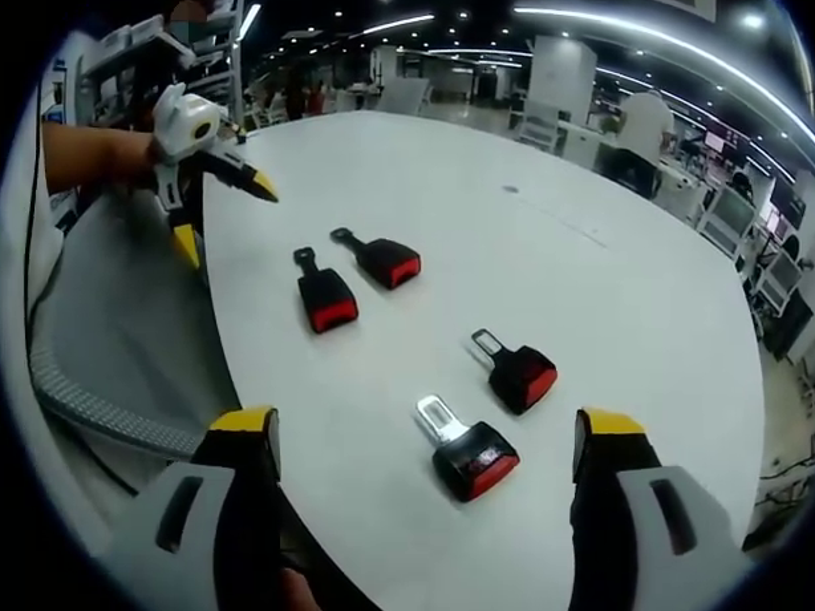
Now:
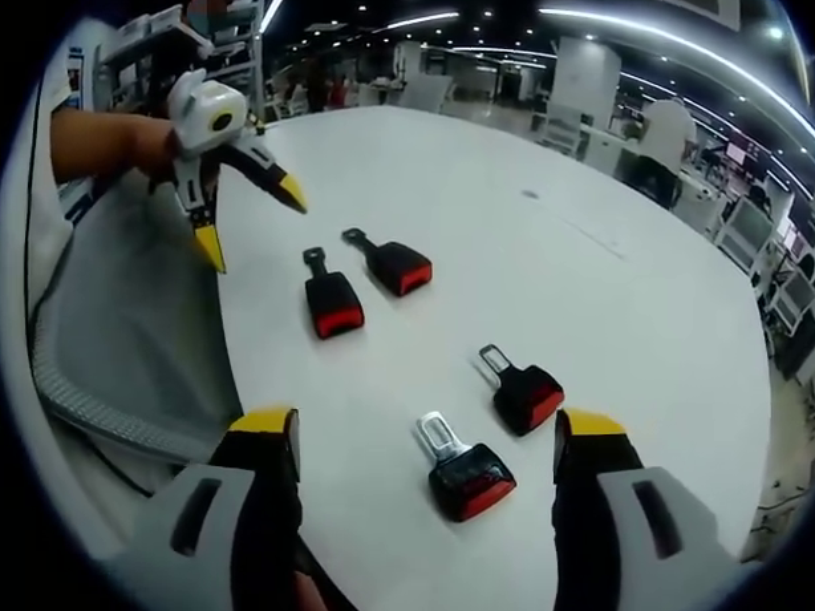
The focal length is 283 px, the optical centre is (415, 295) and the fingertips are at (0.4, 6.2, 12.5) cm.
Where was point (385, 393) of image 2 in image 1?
[383, 381]
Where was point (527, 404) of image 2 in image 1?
[522, 382]
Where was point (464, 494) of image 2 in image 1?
[469, 473]
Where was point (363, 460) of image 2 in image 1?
[365, 446]
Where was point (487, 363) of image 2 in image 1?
[480, 346]
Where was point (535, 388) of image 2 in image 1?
[528, 367]
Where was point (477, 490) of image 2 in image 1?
[482, 468]
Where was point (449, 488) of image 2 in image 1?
[454, 467]
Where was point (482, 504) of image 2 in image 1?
[488, 481]
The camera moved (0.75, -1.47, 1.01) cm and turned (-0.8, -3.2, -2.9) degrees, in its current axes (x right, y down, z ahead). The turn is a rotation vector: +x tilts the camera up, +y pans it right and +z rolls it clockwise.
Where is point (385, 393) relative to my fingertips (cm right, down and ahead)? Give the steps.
In image 1: (383, 381)
Lens distortion: too large to triangulate
Depth: about 24.2 cm
Right of the camera: about -2.7 cm
Down from the camera: about 8.8 cm
From the fingertips = (right, down, depth) - fingertips = (-2.7, 8.8, 24.2) - (0.4, 6.2, 12.5) = (-3.1, 2.6, 11.7) cm
Between the fingers? no
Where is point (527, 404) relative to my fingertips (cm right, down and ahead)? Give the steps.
In image 1: (522, 382)
Lens distortion: too large to triangulate
Depth: about 20.8 cm
Right of the camera: about 9.2 cm
Down from the camera: about 9.0 cm
From the fingertips = (right, down, depth) - fingertips = (9.2, 9.0, 20.8) - (0.4, 6.2, 12.5) = (8.8, 2.8, 8.3) cm
Between the fingers? no
